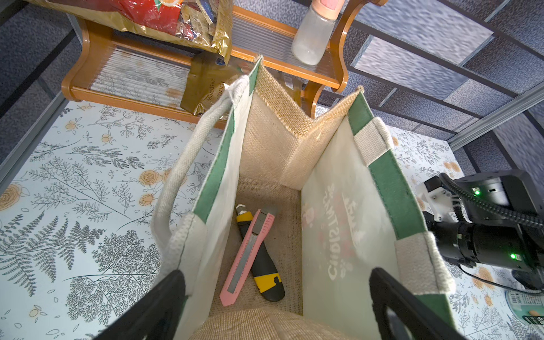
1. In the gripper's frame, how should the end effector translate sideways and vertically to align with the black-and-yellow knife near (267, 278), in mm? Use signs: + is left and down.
12, 186
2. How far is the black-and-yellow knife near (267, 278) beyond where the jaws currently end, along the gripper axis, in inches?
5.1
